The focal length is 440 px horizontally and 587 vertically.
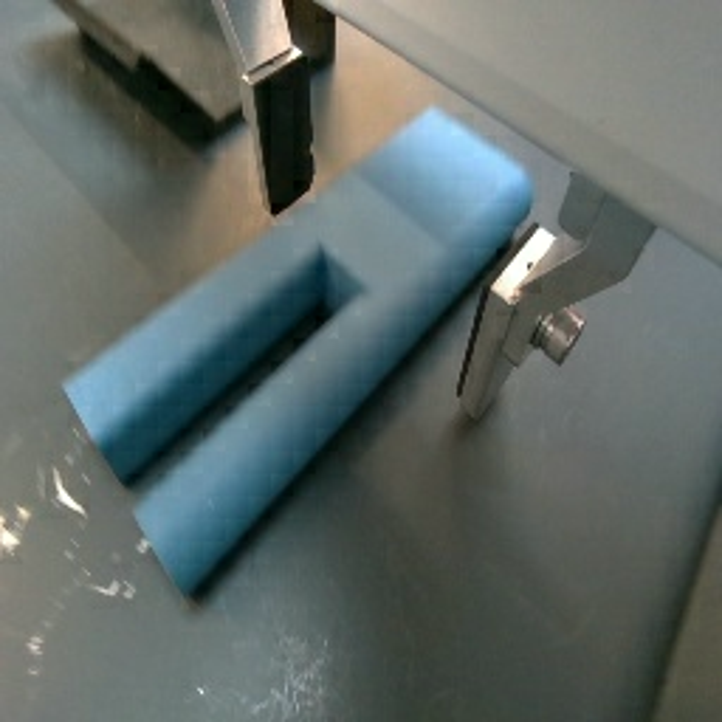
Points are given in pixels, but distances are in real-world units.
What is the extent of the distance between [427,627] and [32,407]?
0.401 ft

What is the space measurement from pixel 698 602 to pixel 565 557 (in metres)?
0.029

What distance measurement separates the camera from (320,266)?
0.138 metres

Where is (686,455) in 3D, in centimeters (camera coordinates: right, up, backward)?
(10.0, -2.1, -13.0)

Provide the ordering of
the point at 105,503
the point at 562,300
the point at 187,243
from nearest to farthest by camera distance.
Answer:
the point at 562,300 → the point at 105,503 → the point at 187,243

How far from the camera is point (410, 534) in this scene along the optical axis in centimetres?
11.7

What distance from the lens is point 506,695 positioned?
10.0cm

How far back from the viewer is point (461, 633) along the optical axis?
106 mm

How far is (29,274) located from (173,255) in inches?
1.95

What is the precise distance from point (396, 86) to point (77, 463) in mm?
190

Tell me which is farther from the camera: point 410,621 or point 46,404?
point 46,404

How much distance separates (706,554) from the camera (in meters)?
0.109

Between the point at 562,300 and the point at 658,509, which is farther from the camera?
the point at 658,509

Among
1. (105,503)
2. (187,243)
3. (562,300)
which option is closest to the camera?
(562,300)

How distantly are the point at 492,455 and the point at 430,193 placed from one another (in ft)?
0.229

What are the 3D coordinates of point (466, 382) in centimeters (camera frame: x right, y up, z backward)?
(3.2, -0.5, -12.5)

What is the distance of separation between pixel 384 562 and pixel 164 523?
54 mm

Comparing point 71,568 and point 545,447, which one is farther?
point 545,447

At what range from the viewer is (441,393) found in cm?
13.8

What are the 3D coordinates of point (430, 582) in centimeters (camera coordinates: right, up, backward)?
(2.0, -4.2, -11.1)

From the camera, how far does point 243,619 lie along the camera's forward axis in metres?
0.106

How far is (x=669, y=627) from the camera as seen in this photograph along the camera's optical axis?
4.25 inches

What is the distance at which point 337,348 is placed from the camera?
120mm
